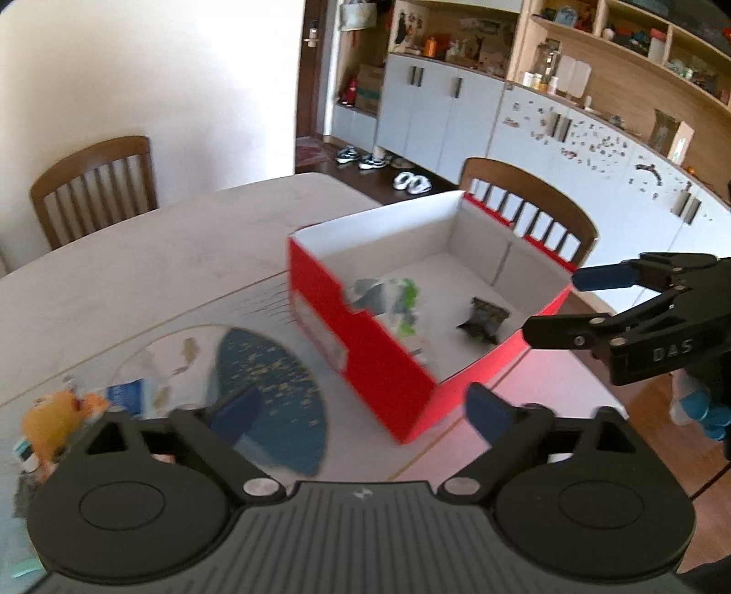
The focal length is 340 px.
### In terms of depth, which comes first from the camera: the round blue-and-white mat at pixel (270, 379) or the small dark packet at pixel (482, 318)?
The round blue-and-white mat is the nearer one.

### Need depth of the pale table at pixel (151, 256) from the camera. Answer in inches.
The depth is 17 in.

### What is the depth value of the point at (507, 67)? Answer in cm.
It's roughly 146 cm from the lens.

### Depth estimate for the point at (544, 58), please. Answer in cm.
143 cm or so.

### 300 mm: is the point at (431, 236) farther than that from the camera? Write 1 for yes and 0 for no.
1

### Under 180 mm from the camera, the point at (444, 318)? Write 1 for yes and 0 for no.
0

